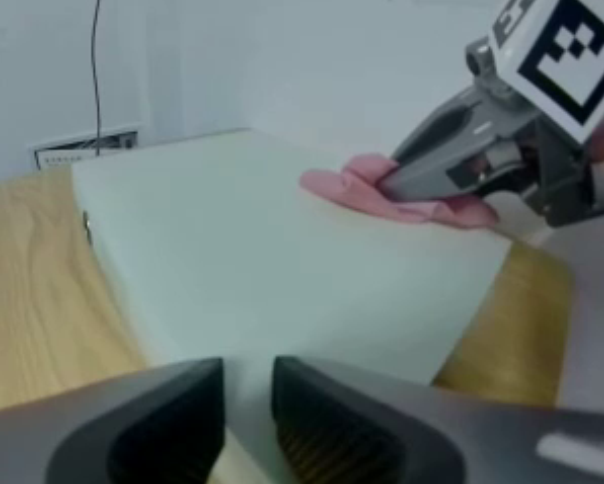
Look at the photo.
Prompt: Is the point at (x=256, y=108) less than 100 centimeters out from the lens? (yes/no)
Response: yes

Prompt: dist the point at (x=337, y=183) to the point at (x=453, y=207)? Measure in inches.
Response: approximately 3.7 inches

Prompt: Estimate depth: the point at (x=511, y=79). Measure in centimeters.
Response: approximately 13.4 centimeters

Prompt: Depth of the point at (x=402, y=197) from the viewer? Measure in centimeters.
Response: approximately 23.2 centimeters

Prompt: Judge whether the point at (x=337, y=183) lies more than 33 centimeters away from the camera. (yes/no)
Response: no

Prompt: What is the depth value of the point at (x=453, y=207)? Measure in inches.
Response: approximately 9.3 inches

